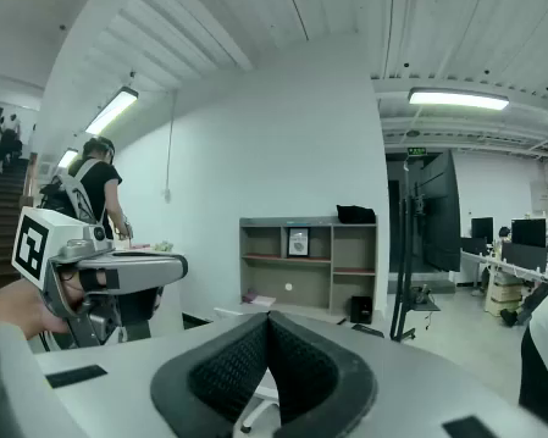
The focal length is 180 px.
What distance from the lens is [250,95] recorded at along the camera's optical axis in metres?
1.430

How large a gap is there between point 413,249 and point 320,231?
2.821 ft

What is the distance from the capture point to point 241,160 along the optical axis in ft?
4.744

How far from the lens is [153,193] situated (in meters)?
1.868

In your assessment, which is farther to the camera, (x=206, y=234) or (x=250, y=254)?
(x=206, y=234)

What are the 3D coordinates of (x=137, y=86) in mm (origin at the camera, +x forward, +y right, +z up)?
(1540, -1539, 1526)

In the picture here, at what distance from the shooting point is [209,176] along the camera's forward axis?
1563mm

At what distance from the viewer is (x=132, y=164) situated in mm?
2088

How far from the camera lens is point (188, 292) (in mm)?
1623

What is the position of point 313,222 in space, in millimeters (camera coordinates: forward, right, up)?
(1167, 249, -23)

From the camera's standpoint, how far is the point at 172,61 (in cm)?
135.6

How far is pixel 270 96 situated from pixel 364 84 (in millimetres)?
731

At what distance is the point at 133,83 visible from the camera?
148.2cm

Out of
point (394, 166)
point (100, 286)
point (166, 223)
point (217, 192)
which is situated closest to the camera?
point (100, 286)

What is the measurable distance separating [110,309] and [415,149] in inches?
145.94

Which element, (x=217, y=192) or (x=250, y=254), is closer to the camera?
(x=250, y=254)

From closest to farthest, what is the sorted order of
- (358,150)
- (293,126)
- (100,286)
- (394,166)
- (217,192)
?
(100,286) → (358,150) → (293,126) → (217,192) → (394,166)

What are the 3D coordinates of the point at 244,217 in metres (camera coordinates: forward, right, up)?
(1.311, -0.210, 0.009)

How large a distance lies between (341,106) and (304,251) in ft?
3.440

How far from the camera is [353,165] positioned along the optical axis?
1.133 meters

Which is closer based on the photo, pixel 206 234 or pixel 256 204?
pixel 256 204

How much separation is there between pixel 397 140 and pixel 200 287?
3.669 m

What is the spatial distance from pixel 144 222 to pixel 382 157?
2.419m
